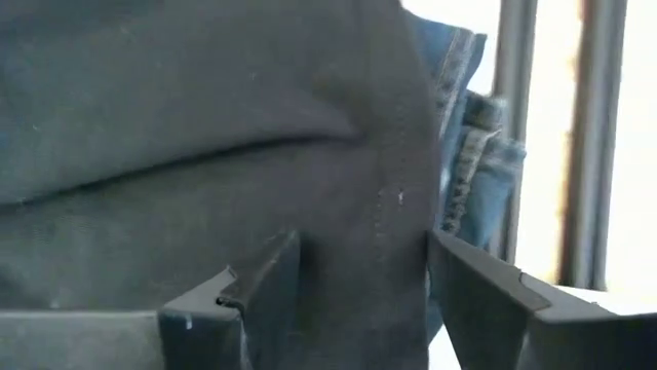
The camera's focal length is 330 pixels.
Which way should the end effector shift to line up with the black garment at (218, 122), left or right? left
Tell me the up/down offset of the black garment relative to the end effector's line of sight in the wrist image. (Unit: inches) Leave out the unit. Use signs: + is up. +1.3
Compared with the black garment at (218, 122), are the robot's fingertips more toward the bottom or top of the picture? bottom
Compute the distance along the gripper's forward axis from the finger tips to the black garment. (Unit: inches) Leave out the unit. 1.2
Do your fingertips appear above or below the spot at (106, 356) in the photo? above
